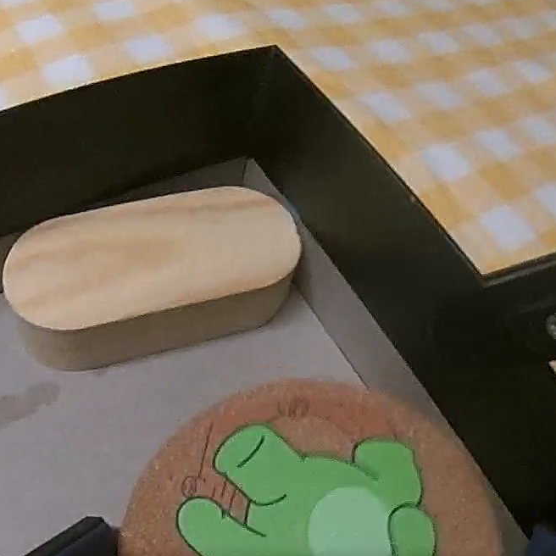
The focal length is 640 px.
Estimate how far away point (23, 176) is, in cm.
15.1
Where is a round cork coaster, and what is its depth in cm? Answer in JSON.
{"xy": [312, 536], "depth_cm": 13.9}
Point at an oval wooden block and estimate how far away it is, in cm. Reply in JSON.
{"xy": [100, 287], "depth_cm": 16.2}
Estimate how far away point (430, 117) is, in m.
0.273
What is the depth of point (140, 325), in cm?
16.6
